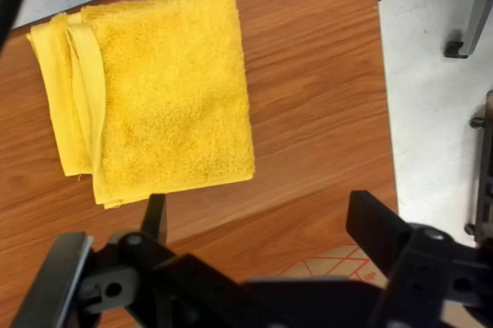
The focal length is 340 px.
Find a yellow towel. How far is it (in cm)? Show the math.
Position in the image: (140, 58)
Opposite edges: (51, 117), (244, 77)
Size in the image = sqrt((244 - 51)^2 + (117 - 77)^2) = 197 px
True size: about 17.0 cm
Distance = focal length * true size / size in the image = 340 * 17.0 / 197 = 29.3 cm
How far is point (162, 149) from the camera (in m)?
0.302
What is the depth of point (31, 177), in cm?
31.0
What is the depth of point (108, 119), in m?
0.293
